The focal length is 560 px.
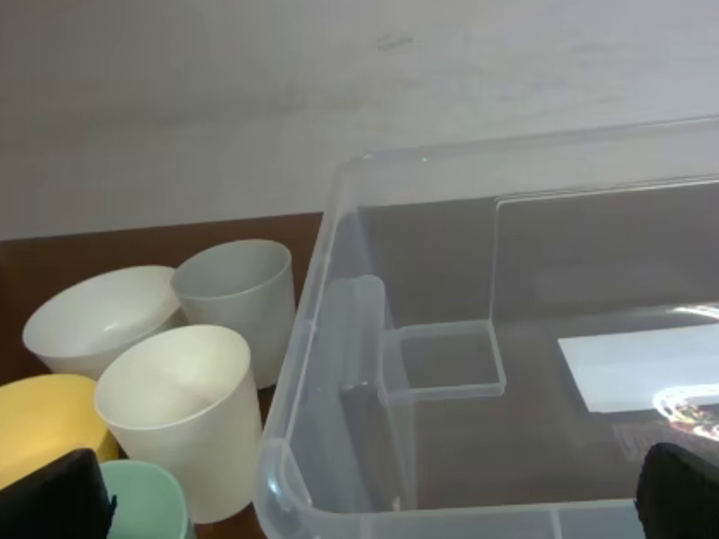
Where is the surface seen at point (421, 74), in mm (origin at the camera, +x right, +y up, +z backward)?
(63, 197, -565)

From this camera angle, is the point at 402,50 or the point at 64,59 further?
the point at 64,59

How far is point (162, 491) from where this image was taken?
8.70 inches

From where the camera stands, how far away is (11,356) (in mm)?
487

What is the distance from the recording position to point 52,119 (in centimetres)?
64.5

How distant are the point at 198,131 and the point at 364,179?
0.347 meters

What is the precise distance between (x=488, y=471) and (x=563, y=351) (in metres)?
0.113

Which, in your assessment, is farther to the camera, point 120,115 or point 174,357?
point 120,115

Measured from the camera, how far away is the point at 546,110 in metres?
0.566

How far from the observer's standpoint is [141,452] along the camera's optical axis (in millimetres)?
257

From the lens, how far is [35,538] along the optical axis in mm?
77

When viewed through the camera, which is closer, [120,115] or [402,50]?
[402,50]

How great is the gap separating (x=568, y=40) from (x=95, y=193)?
0.557 metres

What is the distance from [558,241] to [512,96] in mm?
260

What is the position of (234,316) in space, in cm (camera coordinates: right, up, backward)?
(-7.6, -2.9, -34.3)

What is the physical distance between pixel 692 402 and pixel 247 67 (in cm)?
50.3

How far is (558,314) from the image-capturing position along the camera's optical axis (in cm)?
38.8

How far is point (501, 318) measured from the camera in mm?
393

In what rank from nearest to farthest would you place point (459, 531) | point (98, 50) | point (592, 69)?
point (459, 531) → point (592, 69) → point (98, 50)

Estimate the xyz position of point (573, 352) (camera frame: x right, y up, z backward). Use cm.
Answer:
(14.2, -5.5, -36.1)

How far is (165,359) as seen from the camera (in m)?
0.304

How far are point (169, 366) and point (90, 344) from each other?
0.173 metres

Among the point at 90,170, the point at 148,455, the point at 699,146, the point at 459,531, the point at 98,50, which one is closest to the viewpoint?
the point at 459,531
